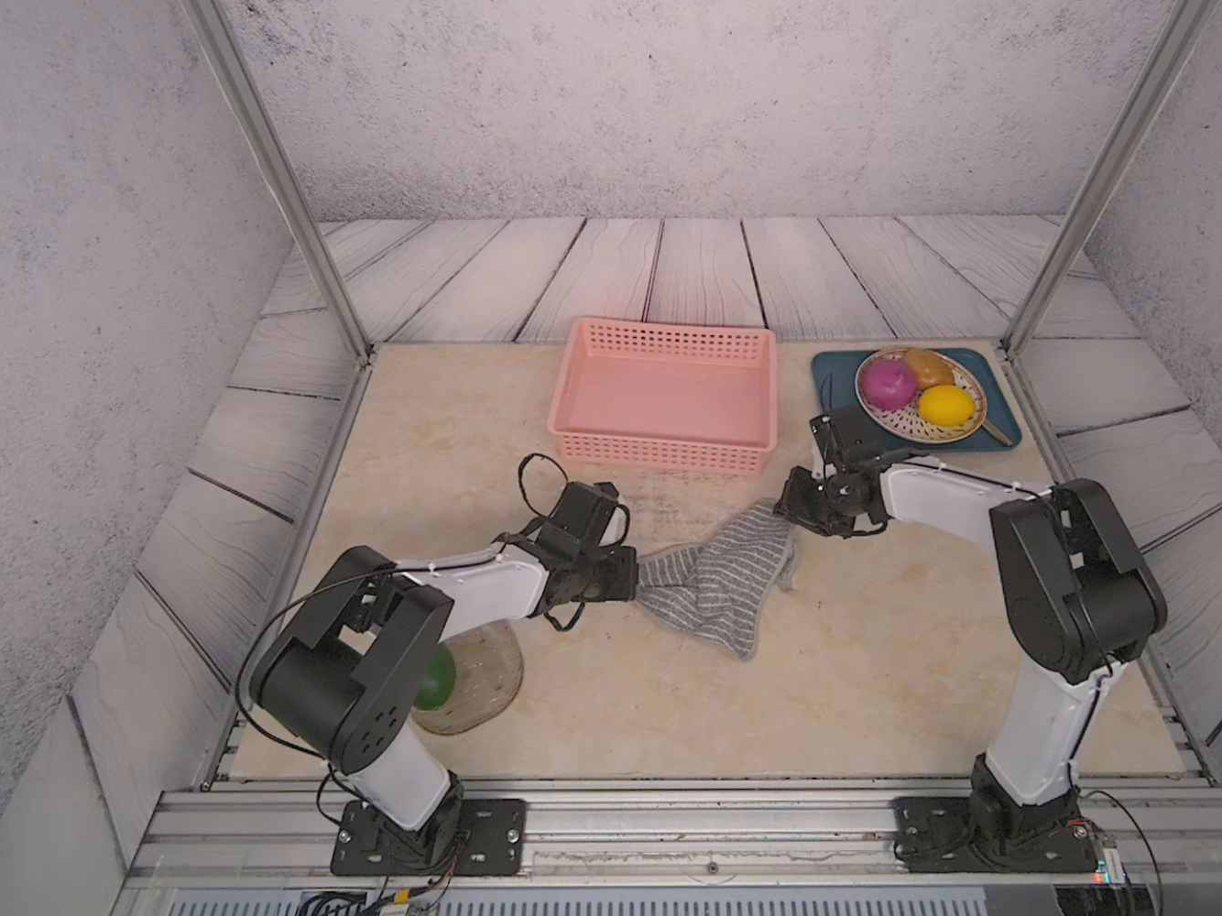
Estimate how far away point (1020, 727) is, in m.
0.608
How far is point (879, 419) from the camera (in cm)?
108.7
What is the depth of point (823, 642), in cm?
89.3
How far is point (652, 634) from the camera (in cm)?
89.8
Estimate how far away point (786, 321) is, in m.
1.237
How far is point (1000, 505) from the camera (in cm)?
56.0
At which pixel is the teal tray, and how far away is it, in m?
(834, 373), 1.176 m
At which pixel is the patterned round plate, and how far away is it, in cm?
(919, 430), 109.5 cm
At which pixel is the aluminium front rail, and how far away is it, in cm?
(773, 836), 75.9 cm
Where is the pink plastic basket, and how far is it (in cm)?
(701, 383), 118.0 cm
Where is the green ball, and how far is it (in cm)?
(432, 691), 80.2 cm
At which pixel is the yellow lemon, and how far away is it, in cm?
(942, 405), 109.3 cm
